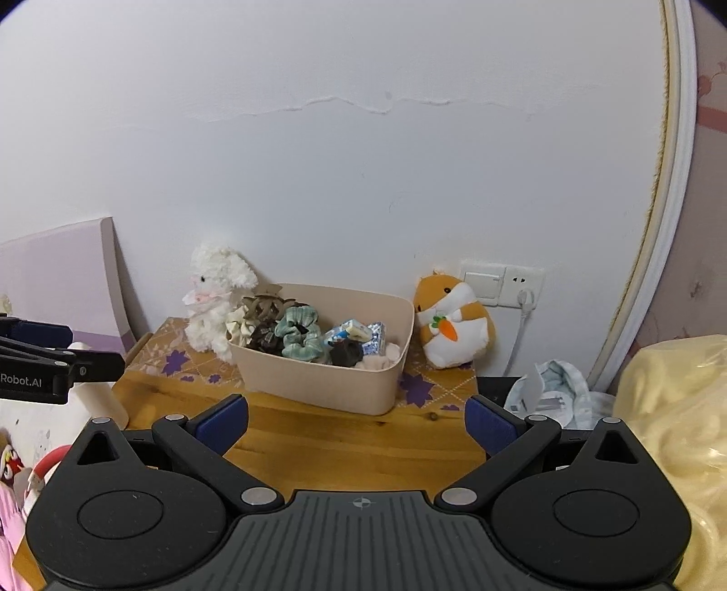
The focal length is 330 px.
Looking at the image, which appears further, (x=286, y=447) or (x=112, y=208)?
(x=112, y=208)

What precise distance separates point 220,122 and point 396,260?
0.430m

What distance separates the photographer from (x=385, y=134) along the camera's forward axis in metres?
0.508

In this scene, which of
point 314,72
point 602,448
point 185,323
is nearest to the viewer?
point 602,448

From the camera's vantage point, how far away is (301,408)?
580 mm

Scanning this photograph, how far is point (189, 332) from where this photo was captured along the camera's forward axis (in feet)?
2.179

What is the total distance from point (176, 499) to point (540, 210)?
0.658 m

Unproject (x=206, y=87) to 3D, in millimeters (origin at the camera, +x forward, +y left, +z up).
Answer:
(471, 283, 425)

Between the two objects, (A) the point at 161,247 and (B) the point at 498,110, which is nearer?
(B) the point at 498,110

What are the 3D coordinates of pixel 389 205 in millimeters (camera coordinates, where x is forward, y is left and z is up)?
(583, -53, 202)

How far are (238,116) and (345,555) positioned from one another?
0.649 m

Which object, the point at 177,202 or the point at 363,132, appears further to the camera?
the point at 177,202

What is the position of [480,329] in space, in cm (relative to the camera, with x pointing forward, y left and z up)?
(58.7, -21.7, -1.9)

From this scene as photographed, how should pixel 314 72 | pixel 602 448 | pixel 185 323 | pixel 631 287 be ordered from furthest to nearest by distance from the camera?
1. pixel 185 323
2. pixel 631 287
3. pixel 314 72
4. pixel 602 448

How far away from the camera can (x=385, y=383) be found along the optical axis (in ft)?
1.637

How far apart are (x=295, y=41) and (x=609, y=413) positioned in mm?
910

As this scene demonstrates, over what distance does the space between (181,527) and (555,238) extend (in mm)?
692

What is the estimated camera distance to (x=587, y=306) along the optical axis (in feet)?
2.099

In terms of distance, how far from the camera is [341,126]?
0.507 meters

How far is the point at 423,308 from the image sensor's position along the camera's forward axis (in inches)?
23.99

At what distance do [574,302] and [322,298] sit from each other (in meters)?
0.545

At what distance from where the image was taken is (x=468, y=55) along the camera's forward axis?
40.6 centimetres

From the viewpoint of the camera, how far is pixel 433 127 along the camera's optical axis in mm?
490
